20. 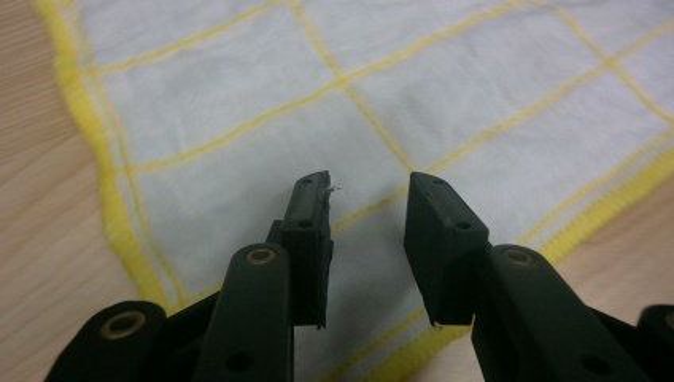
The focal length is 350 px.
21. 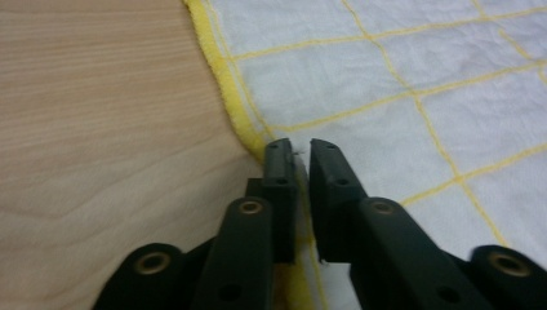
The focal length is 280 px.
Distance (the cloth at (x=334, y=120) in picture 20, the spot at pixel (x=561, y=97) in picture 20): 9.0 centimetres
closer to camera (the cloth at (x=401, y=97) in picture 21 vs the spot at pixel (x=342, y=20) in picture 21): the cloth at (x=401, y=97) in picture 21
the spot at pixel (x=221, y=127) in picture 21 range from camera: 11.7 centimetres
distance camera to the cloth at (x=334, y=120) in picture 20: 12.5 centimetres
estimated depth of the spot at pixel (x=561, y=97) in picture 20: 13.3 centimetres
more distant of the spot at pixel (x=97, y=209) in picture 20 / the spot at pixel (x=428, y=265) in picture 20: the spot at pixel (x=97, y=209) in picture 20
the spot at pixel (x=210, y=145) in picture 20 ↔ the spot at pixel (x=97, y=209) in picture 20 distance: 4.1 centimetres
